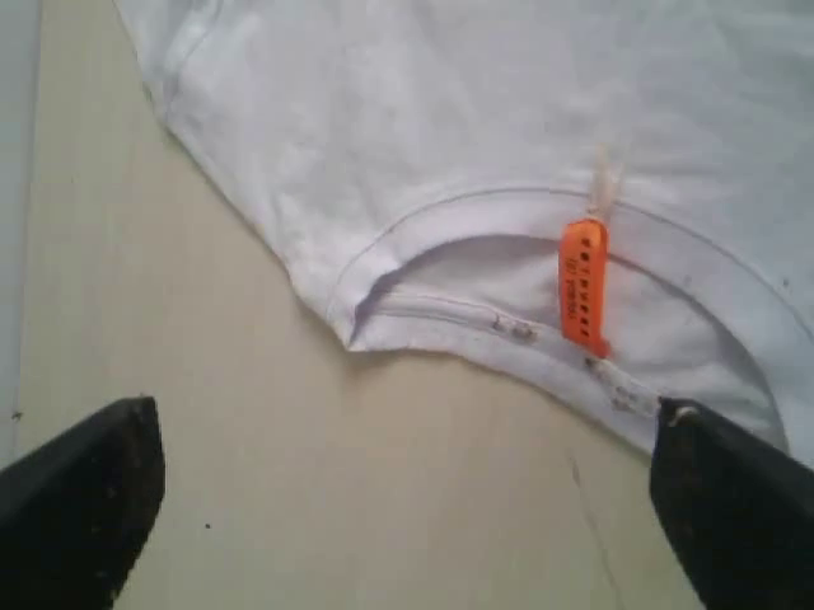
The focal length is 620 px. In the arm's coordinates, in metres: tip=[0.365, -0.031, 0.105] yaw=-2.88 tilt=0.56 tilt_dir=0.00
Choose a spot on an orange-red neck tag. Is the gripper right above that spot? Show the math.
Orange-red neck tag: pixel (584, 286)
Going straight down, the gripper lands at: (584, 306)
Gap right in the image ≈ 0.000 m
Gap up in the image ≈ 0.007 m
Image right, in the arm's axes = (cos(yaw), sin(yaw)) = (cos(-2.88), sin(-2.88)) = (-0.966, -0.259)
Image up, in the arm's axes = (-sin(yaw), cos(yaw)) = (0.259, -0.966)
Move = gap right * image right + gap up * image up = 0.000 * (-0.966, -0.259) + 0.007 * (0.259, -0.966) = (0.002, -0.007) m
Goal = tip + move = (0.365, -0.031) + (0.002, -0.007) = (0.367, -0.038) m
Length of the move = sqrt(0.002^2 + (-0.007)^2) = 0.007 m
Lined up (within 0.02 m)? 0.007 < 0.02, so yes
